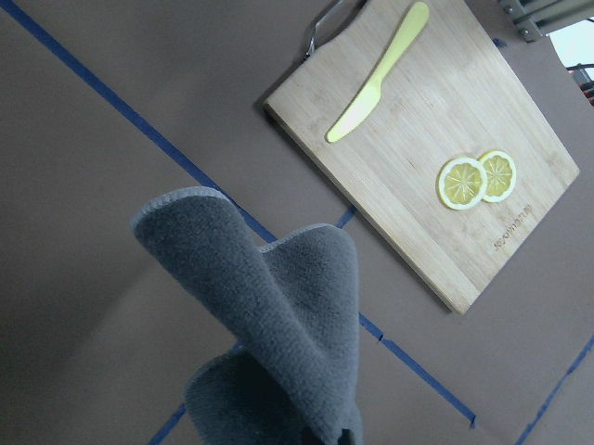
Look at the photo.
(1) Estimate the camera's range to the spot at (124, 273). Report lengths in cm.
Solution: I'd estimate 39.9 cm.
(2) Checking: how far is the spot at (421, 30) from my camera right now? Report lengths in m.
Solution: I'd say 0.448 m.
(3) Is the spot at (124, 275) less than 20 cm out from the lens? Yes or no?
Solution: no
